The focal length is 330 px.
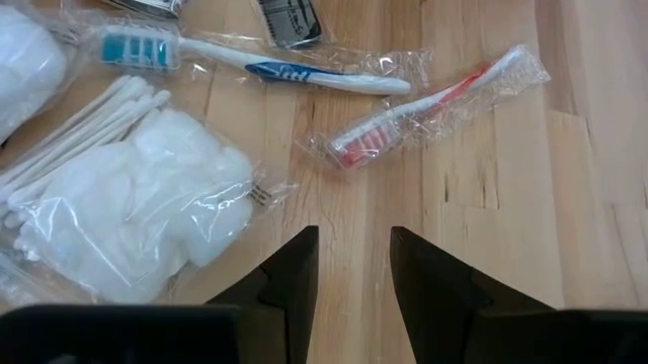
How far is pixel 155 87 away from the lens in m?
0.16

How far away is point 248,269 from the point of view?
0.15 m

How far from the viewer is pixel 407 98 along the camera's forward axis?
200mm

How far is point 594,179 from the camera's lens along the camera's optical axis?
0.23 m

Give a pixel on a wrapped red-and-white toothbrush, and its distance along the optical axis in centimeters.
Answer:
(425, 105), 20.2 centimeters

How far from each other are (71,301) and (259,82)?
12.9cm

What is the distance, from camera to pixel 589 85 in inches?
9.80

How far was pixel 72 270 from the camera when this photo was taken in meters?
0.12

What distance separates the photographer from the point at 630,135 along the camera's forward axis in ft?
0.82

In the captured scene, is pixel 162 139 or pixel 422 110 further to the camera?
pixel 422 110

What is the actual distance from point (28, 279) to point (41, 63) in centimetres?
8.4

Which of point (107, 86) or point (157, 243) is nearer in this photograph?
point (157, 243)

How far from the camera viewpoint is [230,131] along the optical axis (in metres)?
0.17

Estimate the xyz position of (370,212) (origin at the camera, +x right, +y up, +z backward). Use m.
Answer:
(0.025, -0.016, -0.177)

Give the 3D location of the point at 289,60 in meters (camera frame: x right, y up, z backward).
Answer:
(-0.019, 0.068, -0.183)

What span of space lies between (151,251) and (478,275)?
114 mm

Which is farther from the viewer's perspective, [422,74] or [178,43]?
[422,74]
